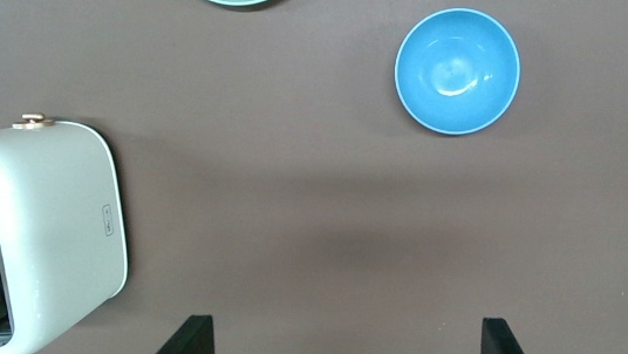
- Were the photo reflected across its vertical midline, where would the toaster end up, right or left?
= right
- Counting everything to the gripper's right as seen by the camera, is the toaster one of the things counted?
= no
